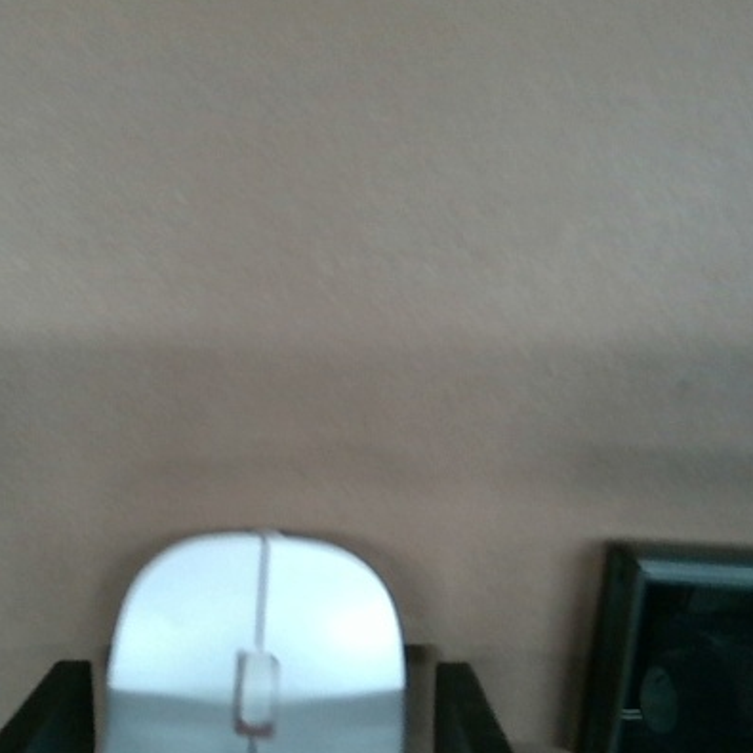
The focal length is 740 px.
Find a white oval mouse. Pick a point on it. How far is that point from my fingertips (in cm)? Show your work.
Where the fingertips would meet: at (262, 718), depth ≈ 16.4 cm
White oval mouse: at (254, 734), depth ≈ 13.3 cm
Ahead = object depth − fingertip depth = 13.3 − 16.4 = -3.1 cm
Right of the fingertips ≈ 0.0 cm
Down from the fingertips ≈ -0.9 cm
Straight-line distance = √(ahead² + right² + down²) = √((-3.1)² + 0.0² + (-0.9)²) = 3.2 cm
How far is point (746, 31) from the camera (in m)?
0.135
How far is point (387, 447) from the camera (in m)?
0.147
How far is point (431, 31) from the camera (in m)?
0.136
